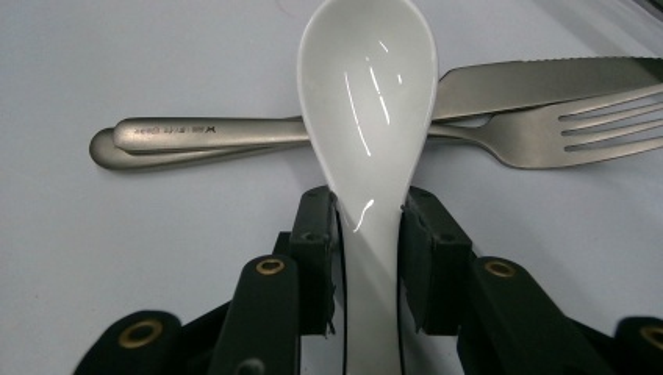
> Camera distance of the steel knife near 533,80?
12.0 centimeters
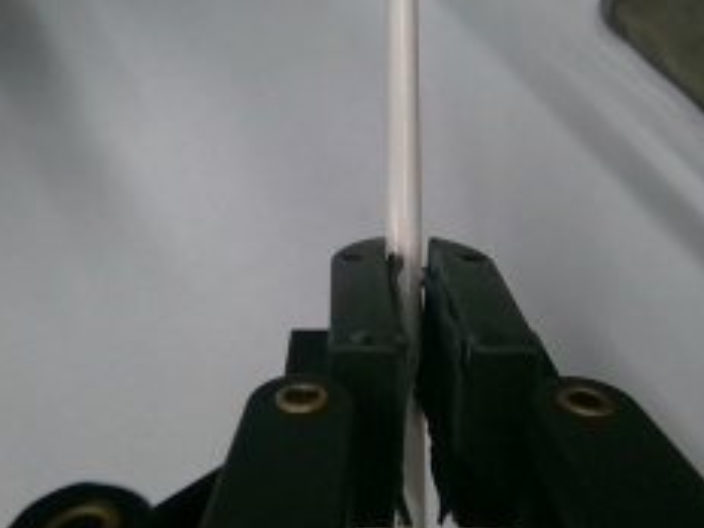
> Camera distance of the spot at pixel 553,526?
6.3 centimeters
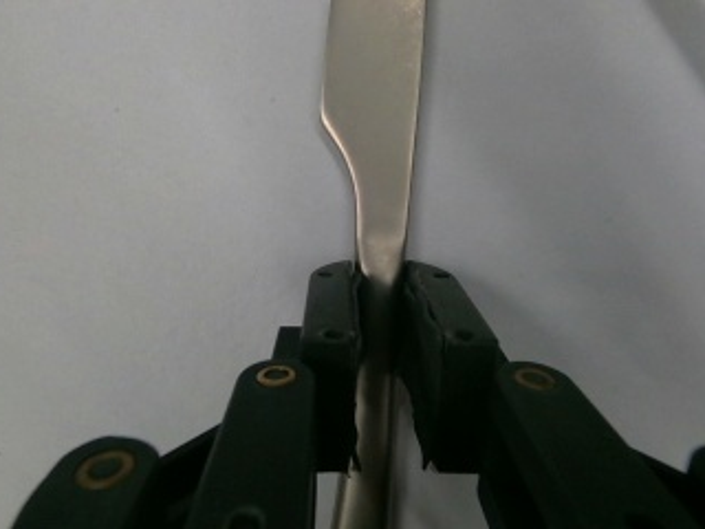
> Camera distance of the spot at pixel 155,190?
10.5 centimeters
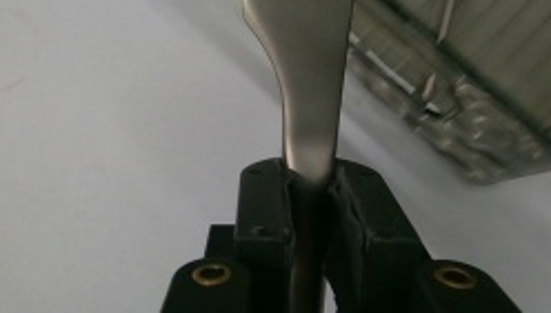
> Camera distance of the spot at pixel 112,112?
20.9 centimeters
